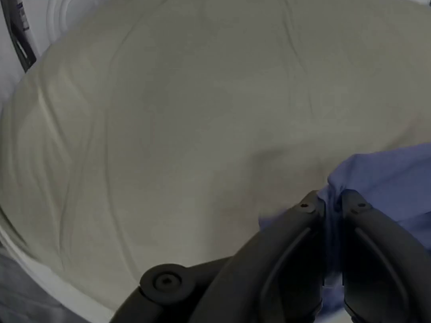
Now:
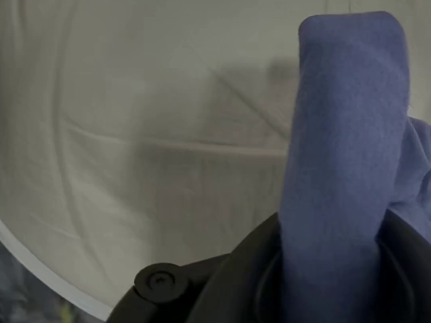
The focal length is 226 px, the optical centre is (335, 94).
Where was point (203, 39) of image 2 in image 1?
[205, 148]
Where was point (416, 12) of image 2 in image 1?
[373, 75]
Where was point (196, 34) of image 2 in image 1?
[200, 145]
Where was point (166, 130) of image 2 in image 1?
[191, 212]
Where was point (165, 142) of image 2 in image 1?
[192, 219]
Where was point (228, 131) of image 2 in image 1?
[231, 207]
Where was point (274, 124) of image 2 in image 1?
[260, 198]
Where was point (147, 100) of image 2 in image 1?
[176, 195]
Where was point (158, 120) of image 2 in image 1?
[185, 206]
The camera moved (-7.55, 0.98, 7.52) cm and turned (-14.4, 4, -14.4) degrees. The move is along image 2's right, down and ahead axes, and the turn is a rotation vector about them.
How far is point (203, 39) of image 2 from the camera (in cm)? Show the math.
Match in image 1: (205, 148)
Lens distortion: too large to triangulate
Depth ~ 18.2 cm
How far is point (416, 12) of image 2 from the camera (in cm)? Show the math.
Match in image 1: (373, 75)
Lens distortion: too large to triangulate
Depth ~ 36.5 cm
